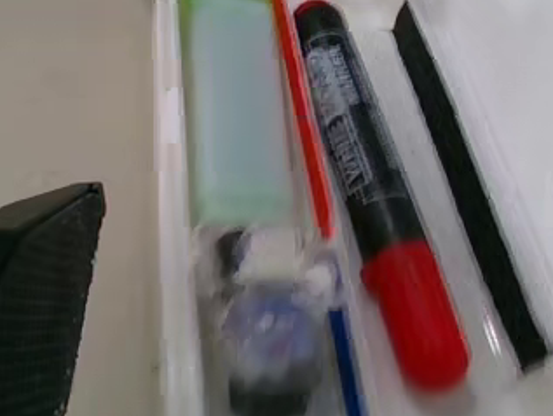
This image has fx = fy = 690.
How far does the spot at pixel (177, 149) lie from the point of view of this shot? (Unit: m) -> Approx. 0.19 m.
How far is the spot at pixel (475, 381) from me, looking through this camera? (Unit: m) -> Approx. 0.18 m.
Find the depth of the spot at pixel (131, 229). (Unit: m) -> Approx. 0.18 m.
Find the depth of the spot at pixel (464, 116). (Unit: m) -> Approx. 0.21 m.
Is the spot at pixel (428, 100) or the spot at pixel (74, 303) the nearer one? -> The spot at pixel (74, 303).
Tell me the distance from the camera to the spot at pixel (407, 215). (Unit: m) -> Approx. 0.18 m.
